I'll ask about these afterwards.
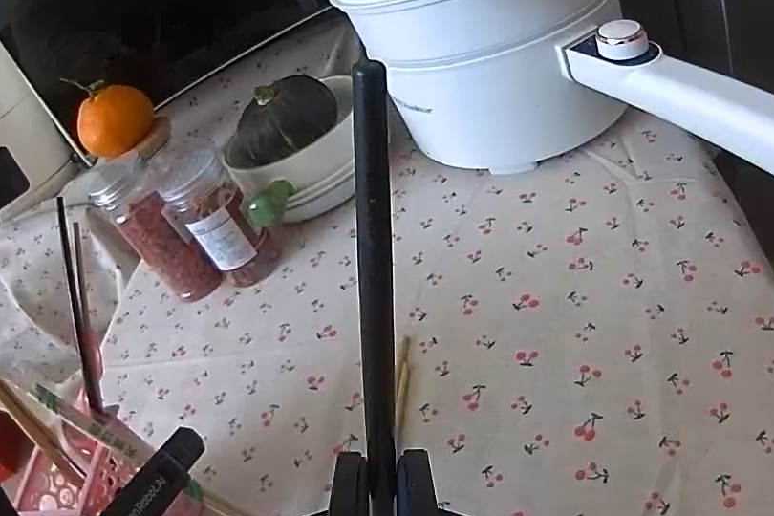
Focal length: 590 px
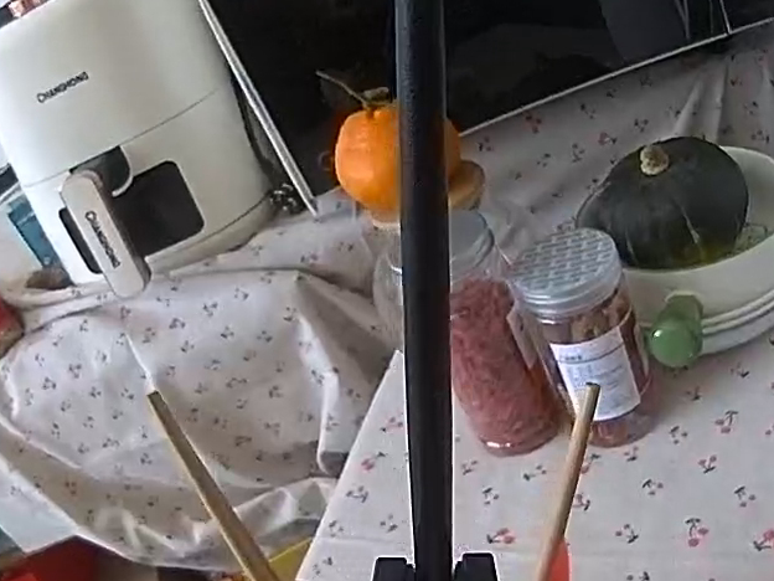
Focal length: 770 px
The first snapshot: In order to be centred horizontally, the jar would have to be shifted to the right.
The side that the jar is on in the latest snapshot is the right.
